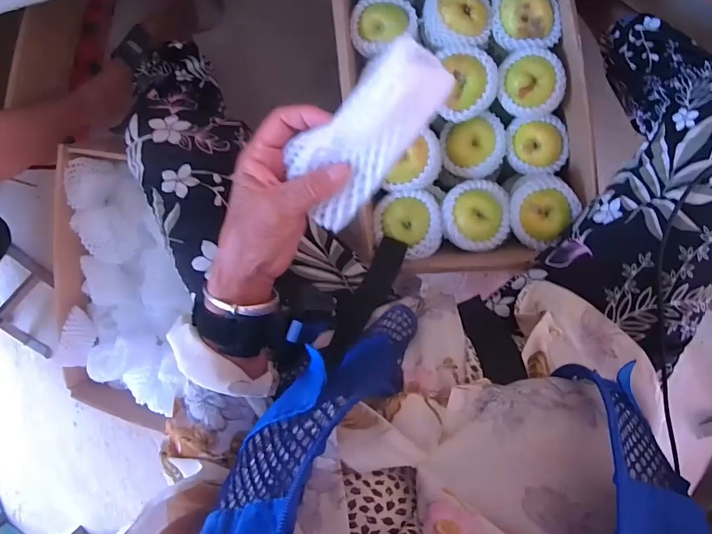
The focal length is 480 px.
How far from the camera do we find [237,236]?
0.305m

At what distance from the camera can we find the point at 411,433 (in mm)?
252

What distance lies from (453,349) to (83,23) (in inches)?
32.64

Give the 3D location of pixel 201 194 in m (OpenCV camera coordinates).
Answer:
(-0.157, -0.070, 0.463)

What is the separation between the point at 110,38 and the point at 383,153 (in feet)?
2.706

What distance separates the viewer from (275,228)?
30.4cm

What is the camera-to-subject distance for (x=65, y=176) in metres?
0.577

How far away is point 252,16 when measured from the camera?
734mm

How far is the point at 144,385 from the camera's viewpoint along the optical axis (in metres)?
0.603

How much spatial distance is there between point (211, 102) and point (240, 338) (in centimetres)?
32.9

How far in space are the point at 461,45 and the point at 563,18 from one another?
0.428 feet

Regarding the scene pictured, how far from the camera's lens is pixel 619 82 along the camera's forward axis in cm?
49.6

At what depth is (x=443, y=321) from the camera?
387 millimetres

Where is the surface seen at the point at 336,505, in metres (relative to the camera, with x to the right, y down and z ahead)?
(-0.012, 0.122, 0.224)

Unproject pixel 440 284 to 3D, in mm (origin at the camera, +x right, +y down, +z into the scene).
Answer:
(136, 29, 764)

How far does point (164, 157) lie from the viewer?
0.463 metres

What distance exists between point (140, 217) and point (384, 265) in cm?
37.1
